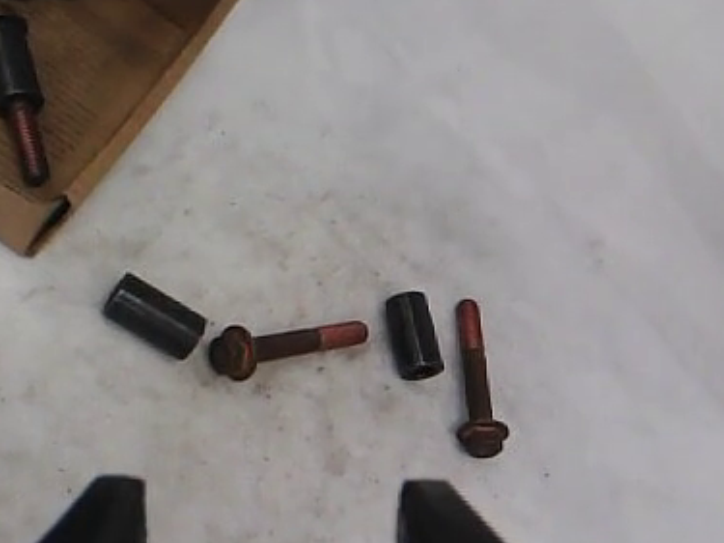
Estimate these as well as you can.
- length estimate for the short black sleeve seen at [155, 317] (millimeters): 35
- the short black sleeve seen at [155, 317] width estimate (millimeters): 17
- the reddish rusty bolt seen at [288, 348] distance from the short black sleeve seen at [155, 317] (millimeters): 57
